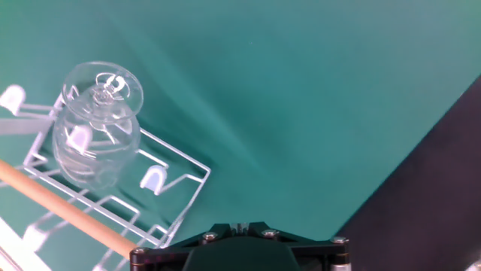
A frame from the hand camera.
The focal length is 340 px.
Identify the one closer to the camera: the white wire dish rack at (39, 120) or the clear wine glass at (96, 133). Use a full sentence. Of the white wire dish rack at (39, 120) and the clear wine glass at (96, 133), the one in front from the camera's view is the clear wine glass.
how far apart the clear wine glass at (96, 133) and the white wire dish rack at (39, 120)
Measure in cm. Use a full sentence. Measured point to point, the clear wine glass at (96, 133) and the white wire dish rack at (39, 120) are 19.0 cm apart.
